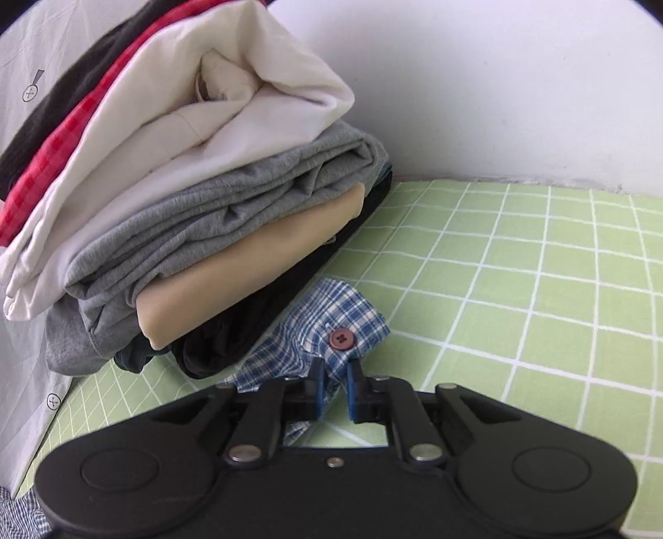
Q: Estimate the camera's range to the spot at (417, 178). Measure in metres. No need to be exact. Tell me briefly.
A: Maybe 0.35 meters.
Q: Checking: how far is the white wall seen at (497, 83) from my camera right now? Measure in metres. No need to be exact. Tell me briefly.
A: Its depth is about 0.21 meters.
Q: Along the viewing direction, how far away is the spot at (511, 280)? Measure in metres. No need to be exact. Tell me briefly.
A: It's 0.19 meters away.
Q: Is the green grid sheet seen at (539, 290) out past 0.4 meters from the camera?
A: nope
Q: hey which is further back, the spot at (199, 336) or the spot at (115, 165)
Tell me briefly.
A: Looks like the spot at (199, 336).
